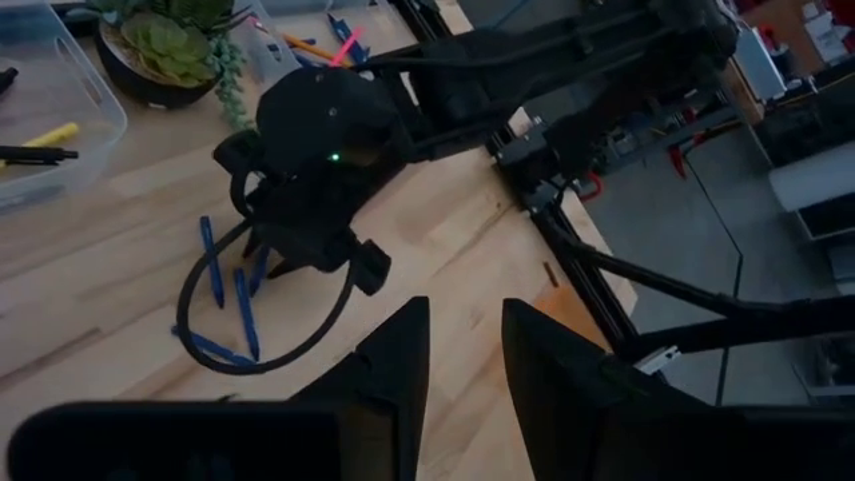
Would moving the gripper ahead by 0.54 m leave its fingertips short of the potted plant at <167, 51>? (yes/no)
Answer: no
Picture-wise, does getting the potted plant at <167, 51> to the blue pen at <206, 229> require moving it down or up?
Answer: down
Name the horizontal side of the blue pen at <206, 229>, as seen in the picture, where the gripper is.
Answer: right
